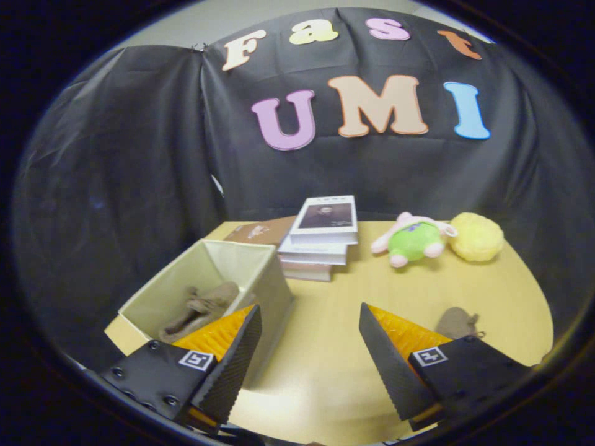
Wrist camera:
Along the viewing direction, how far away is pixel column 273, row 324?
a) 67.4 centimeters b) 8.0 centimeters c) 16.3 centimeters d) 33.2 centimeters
d
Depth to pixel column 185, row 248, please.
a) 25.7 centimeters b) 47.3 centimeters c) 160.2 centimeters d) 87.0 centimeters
d
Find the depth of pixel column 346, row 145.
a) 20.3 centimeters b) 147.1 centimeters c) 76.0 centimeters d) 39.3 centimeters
c
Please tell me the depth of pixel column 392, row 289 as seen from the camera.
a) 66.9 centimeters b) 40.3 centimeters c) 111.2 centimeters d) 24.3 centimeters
b
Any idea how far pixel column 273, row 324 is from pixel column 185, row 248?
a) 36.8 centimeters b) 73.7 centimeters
b
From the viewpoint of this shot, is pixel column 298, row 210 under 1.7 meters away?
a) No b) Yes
b
